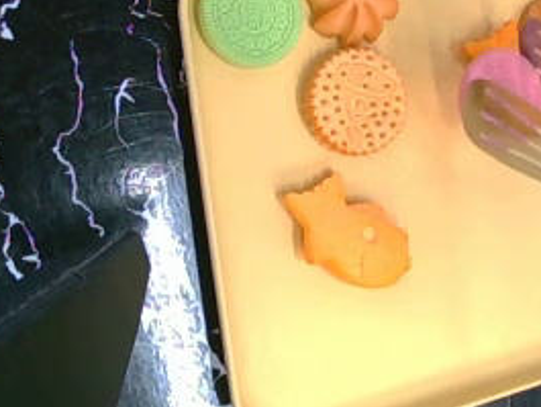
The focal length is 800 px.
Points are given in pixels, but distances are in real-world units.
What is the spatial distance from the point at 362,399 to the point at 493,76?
0.523 feet

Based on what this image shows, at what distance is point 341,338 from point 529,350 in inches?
4.14

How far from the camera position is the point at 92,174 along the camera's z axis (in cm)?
32.0

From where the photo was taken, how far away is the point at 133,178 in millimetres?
325

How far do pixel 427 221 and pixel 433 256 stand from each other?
0.02 m

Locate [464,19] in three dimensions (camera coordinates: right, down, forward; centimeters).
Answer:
(9.3, -8.8, 37.0)

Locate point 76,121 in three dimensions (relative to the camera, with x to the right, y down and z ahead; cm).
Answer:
(-7.3, -3.2, 31.7)

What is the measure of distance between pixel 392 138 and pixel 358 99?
0.078 feet

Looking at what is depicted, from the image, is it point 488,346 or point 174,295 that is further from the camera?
point 488,346

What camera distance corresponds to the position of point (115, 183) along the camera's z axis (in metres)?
0.32

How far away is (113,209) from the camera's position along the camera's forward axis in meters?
0.32

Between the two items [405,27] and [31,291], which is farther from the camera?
[405,27]

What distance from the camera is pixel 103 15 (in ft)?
1.04

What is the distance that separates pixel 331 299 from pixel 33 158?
0.443 ft

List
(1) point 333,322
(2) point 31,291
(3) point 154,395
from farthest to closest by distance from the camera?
(1) point 333,322
(3) point 154,395
(2) point 31,291

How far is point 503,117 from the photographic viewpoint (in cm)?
34.8

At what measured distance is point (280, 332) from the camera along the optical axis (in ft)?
1.13

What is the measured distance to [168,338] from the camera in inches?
13.05

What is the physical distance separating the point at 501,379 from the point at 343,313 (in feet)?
0.30

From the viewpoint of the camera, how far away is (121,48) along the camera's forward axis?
1.054 feet

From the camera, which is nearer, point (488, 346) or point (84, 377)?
point (84, 377)

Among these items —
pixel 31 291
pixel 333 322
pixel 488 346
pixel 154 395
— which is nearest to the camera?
pixel 31 291

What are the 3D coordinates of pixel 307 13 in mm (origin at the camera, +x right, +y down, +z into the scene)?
(16, -83, 344)
